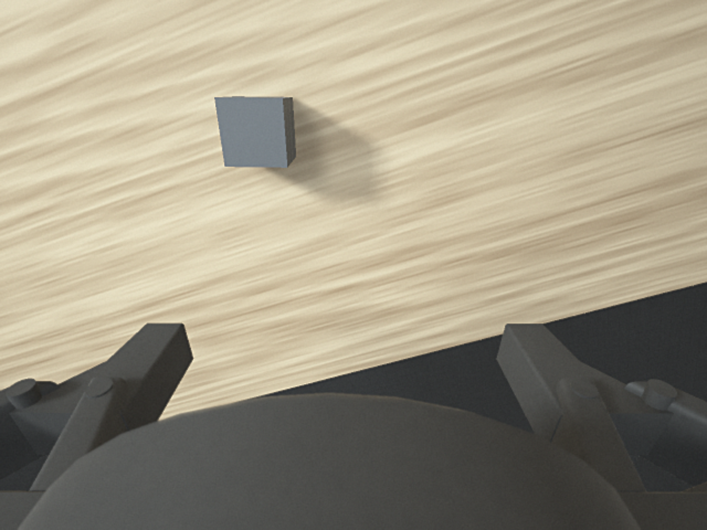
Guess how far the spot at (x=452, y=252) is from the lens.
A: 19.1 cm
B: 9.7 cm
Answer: A
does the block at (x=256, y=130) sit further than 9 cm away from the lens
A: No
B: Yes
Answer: B
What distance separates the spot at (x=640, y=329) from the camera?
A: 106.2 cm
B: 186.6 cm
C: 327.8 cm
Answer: A
